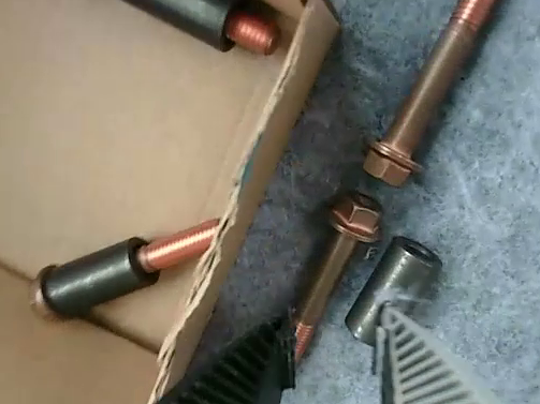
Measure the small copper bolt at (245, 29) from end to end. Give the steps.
Real span ~ 1.5 cm
Edge pixels: (226, 20), (277, 44)
Span in pixels = sqrt((277 - 226)**2 + (44 - 20)**2) = 56 px
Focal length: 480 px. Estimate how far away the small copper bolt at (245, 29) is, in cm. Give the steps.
Depth = focal length * real span / span in pixels = 480 * 1.5 / 56 = 12.9 cm
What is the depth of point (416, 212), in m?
0.158
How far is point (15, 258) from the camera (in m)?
0.183
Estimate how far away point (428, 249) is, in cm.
16.1
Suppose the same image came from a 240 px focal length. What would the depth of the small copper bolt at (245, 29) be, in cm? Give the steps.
Depth = focal length * real span / span in pixels = 240 * 1.5 / 56 = 6.4 cm
